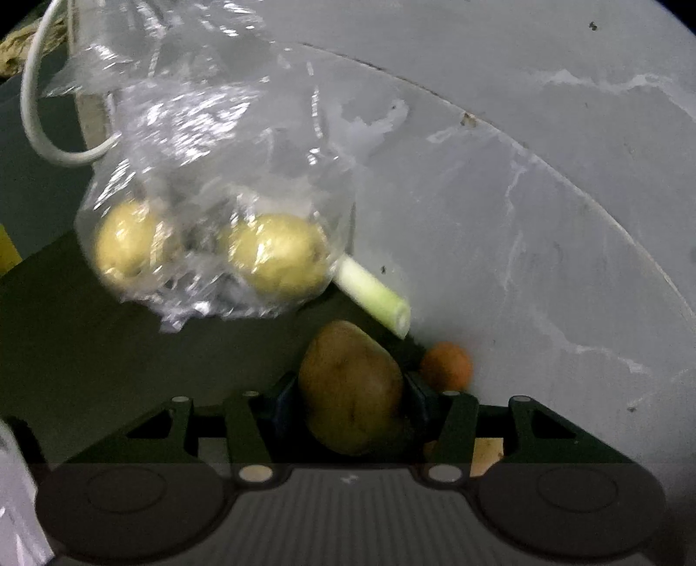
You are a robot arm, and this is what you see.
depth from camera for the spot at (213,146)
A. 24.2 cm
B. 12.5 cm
B. 12.5 cm
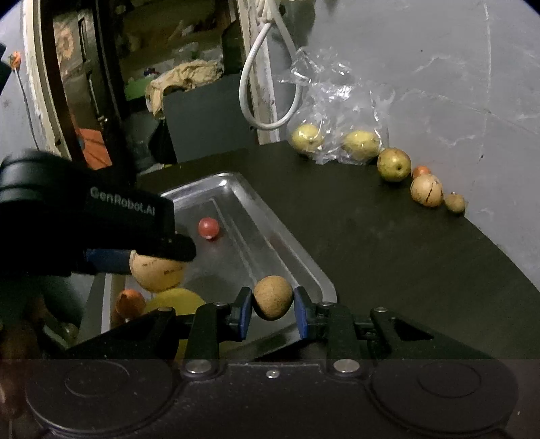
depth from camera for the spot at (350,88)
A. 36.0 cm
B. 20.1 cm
A. 36.0 cm
